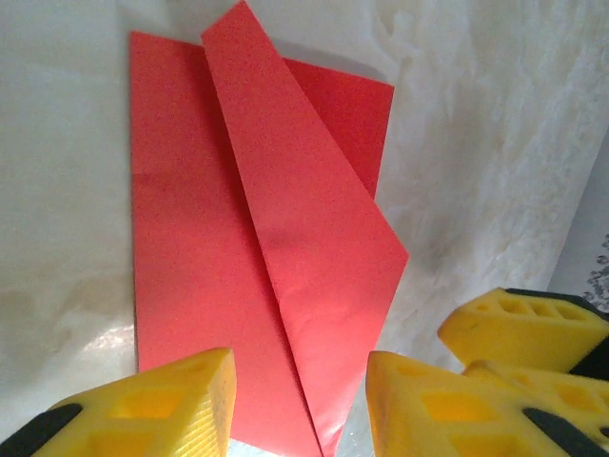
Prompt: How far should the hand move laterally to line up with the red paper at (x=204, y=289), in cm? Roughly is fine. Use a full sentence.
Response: Measured sideways from the fingers, the position of the red paper at (x=204, y=289) is 3 centimeters left.

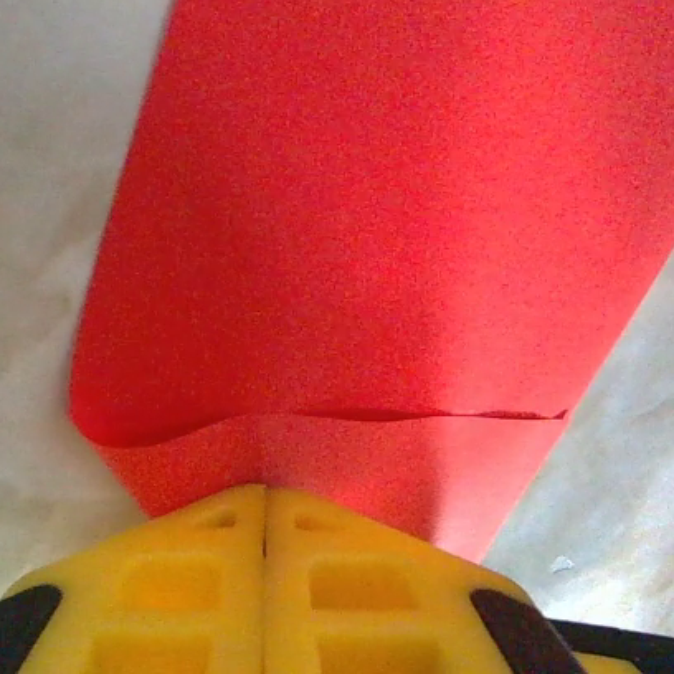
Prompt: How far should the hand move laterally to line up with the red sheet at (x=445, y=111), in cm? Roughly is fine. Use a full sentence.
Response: Measured sideways from the fingers, the position of the red sheet at (x=445, y=111) is 2 centimeters right.

